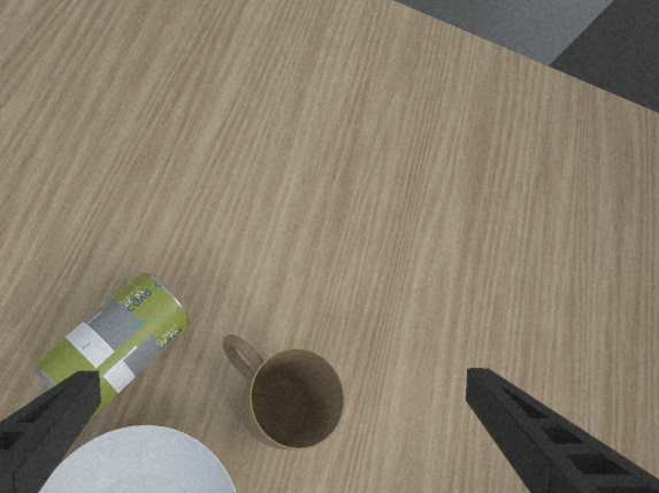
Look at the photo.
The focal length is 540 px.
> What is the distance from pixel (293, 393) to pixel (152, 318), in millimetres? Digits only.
159
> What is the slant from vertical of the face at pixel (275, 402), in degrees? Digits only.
90
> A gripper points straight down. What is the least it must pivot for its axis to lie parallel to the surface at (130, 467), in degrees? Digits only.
56
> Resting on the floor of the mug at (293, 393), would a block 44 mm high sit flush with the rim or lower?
yes
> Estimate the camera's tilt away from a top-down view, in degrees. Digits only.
27
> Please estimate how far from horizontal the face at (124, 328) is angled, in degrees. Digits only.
2
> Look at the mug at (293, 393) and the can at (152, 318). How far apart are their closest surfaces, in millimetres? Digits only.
35
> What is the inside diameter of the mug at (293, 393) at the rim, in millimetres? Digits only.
75
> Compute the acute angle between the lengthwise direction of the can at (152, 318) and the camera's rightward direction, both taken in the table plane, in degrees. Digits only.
49
